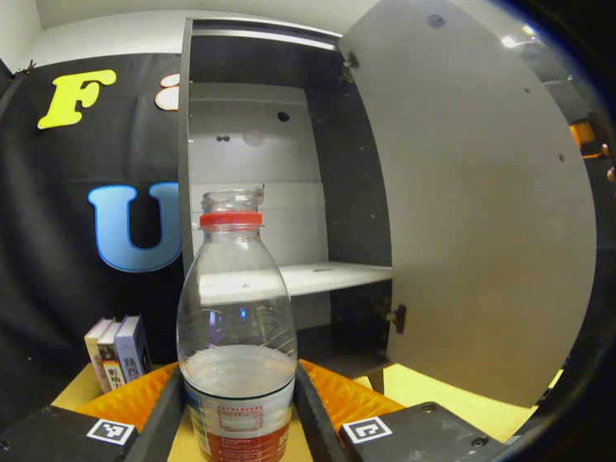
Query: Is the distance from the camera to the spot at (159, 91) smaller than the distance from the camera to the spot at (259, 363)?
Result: no
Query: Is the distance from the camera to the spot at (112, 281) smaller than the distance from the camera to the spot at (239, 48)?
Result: no
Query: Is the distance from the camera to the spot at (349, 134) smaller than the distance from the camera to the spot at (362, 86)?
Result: no
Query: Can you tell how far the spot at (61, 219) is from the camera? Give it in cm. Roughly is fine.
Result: 53
